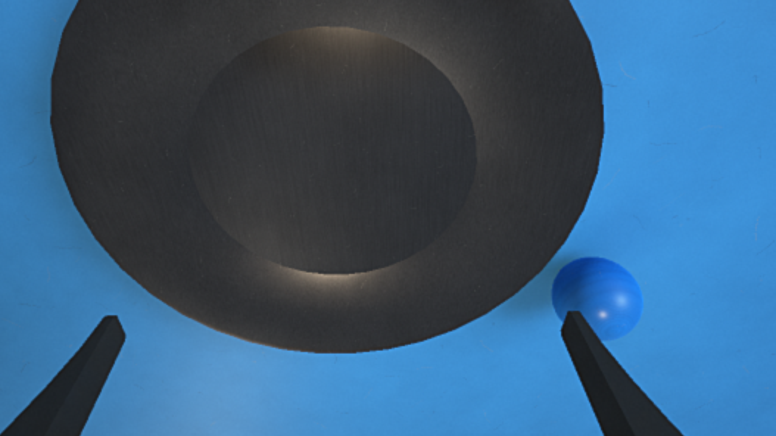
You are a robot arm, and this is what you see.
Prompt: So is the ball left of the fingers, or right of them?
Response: right

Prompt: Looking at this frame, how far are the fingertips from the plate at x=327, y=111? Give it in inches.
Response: approx. 3.7 inches

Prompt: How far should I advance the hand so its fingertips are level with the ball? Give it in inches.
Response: approx. 2.6 inches

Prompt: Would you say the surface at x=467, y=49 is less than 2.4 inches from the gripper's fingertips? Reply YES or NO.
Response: NO

